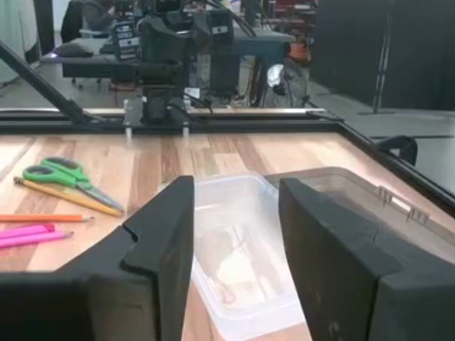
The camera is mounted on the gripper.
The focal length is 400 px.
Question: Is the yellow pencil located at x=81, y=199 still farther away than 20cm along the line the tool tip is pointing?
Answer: Yep

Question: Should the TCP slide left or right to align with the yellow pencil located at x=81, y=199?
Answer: Left

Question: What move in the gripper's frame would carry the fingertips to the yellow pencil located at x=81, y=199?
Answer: Left: 16.4cm, then down: 20.9cm, then forward: 34.1cm

